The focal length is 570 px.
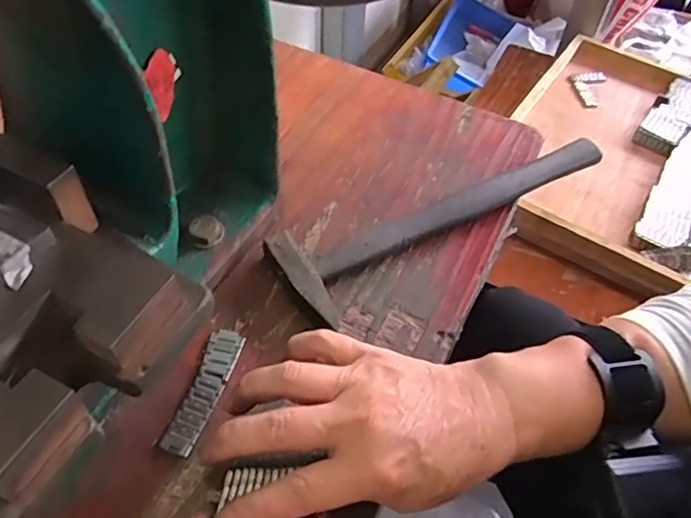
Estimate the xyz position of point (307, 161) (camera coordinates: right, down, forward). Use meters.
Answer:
(-0.030, -0.077, 0.446)

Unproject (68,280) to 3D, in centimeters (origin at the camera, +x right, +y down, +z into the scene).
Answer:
(-11.8, 0.9, 24.1)

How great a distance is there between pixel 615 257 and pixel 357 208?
0.355 metres

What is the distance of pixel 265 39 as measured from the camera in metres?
0.323

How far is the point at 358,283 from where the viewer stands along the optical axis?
14.79 inches

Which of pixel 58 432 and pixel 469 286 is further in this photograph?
pixel 469 286

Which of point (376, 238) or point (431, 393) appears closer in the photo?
point (431, 393)

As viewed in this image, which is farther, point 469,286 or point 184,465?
point 469,286

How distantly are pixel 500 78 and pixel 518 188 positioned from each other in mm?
566

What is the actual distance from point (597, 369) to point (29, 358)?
0.274m

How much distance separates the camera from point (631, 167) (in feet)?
2.403

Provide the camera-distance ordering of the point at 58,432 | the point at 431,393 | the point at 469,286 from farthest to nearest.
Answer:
the point at 469,286 > the point at 431,393 > the point at 58,432

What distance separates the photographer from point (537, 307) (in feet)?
1.804

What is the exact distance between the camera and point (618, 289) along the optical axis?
65.3cm

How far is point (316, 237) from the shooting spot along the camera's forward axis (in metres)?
0.399

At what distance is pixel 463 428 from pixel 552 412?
0.048 meters

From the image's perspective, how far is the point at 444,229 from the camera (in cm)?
40.3

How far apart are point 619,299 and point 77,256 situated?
0.590 metres

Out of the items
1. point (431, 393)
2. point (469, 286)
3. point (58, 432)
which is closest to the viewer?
point (58, 432)

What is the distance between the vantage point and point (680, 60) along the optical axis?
168.9cm

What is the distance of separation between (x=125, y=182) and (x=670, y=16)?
2061 mm

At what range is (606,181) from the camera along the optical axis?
2.330ft

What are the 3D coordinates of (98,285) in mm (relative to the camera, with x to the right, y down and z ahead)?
(-105, 11, 242)
